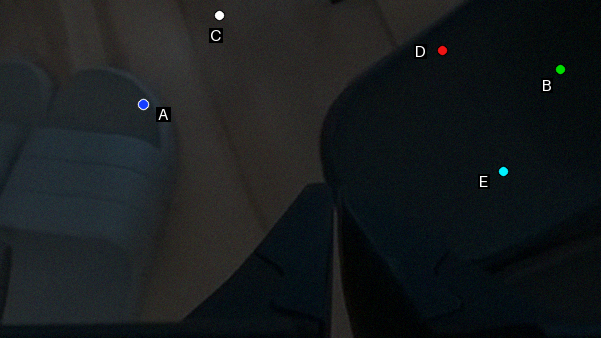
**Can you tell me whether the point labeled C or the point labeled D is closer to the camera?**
point labeled D

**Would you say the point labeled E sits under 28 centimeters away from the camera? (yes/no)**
Yes.

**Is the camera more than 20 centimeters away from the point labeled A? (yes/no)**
Yes.

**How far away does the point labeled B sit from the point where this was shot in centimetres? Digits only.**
19.6

